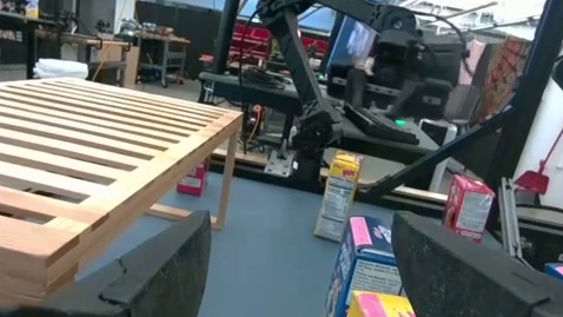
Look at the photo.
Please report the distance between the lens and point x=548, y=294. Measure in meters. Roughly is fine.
0.06
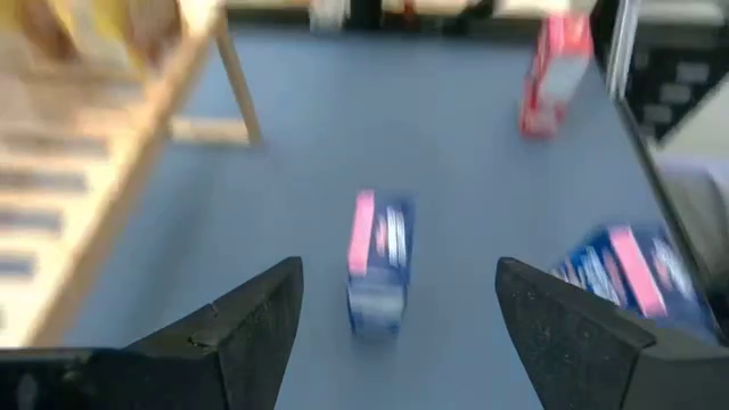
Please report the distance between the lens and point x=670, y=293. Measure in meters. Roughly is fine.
0.23
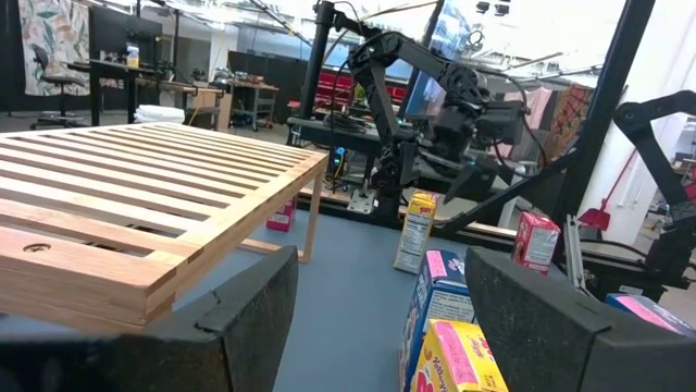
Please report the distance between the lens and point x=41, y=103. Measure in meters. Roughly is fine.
3.68
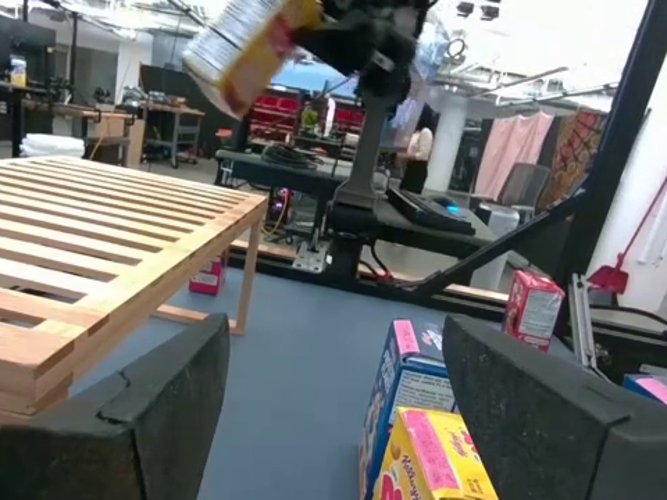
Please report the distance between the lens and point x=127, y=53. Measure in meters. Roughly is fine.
4.44
